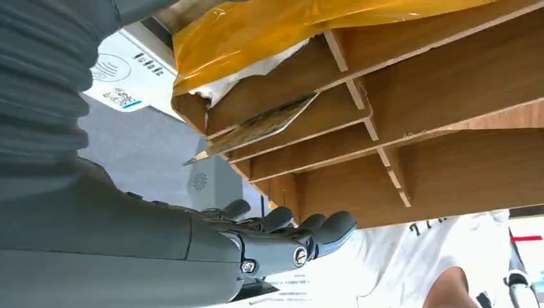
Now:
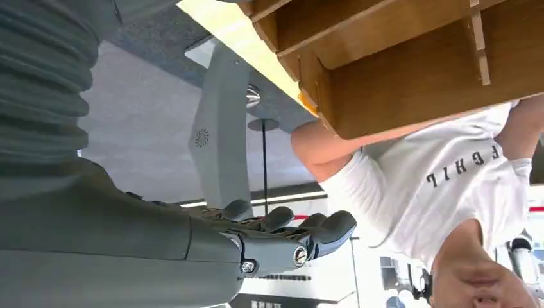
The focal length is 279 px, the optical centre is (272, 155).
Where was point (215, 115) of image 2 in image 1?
[212, 159]
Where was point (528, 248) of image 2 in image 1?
[525, 283]
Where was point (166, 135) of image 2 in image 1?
[165, 172]
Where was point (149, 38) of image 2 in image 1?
hidden
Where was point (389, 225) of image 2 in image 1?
[376, 274]
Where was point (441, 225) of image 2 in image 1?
[426, 273]
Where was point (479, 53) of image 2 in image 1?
[399, 189]
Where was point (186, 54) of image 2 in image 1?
hidden
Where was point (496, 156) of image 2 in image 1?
hidden
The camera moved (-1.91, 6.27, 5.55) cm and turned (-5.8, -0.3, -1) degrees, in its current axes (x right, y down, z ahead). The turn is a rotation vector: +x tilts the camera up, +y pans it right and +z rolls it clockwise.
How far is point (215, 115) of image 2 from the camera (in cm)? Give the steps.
In image 1: (212, 159)
Lens distortion: small
Without the rotation = (212, 159) rotated by (5.8, 0.3, 1) degrees = (213, 130)
Parallax in y = 130 − 115 = 15 px
Pixels from centre = 130 − 155 = -25 px
Depth = (focal length × move down − pixels from centre × move ahead) ÷ parallax = (279 × 6.27 − (-25) × 5.55) ÷ 15 = (1749.33 − (-138.75)) ÷ 15 = 1888.08 ÷ 15 = 125.9 cm
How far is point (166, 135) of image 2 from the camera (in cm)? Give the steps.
In image 1: (165, 172)
Lens distortion: small
Without the rotation = (165, 172) rotated by (5.8, 0.3, 1) degrees = (167, 142)
Parallax in y = 142 − 135 = 7 px, too small to triangulate
Depth by eye ≈ 269.5 cm
